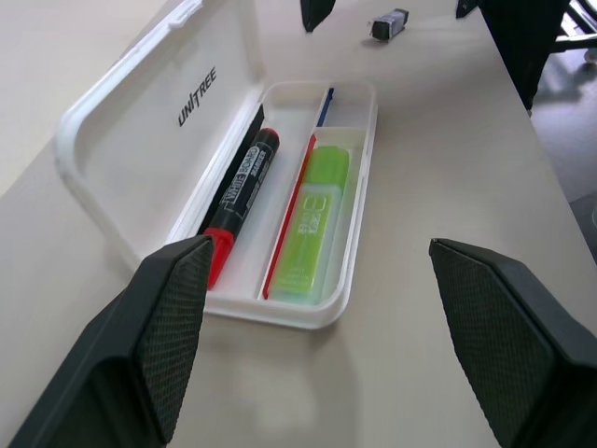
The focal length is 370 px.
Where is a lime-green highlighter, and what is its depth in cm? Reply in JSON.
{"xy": [299, 273], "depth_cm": 16.2}
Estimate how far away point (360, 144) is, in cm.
21.9
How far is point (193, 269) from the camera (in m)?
0.086
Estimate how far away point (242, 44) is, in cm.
22.8
